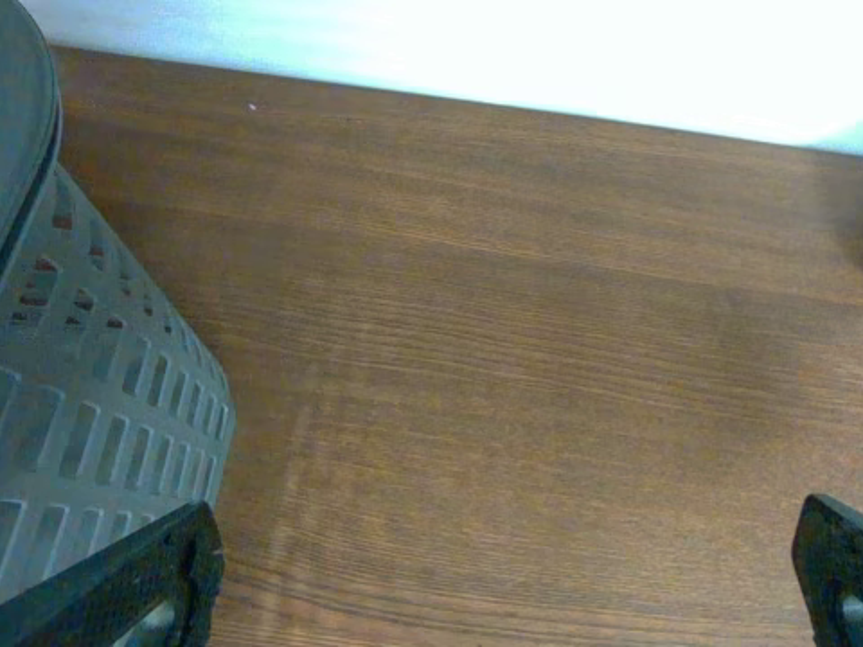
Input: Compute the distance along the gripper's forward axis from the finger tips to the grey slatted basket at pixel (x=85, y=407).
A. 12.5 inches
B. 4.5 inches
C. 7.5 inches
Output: B. 4.5 inches
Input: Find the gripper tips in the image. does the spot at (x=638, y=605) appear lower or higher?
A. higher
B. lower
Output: B. lower
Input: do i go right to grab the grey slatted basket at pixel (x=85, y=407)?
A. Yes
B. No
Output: B. No
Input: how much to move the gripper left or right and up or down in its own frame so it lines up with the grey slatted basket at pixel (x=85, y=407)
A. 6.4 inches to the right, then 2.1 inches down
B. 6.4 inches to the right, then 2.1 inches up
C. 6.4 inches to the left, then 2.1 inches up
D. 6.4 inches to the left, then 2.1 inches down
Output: D. 6.4 inches to the left, then 2.1 inches down
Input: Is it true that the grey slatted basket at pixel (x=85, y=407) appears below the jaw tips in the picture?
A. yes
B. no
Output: B. no
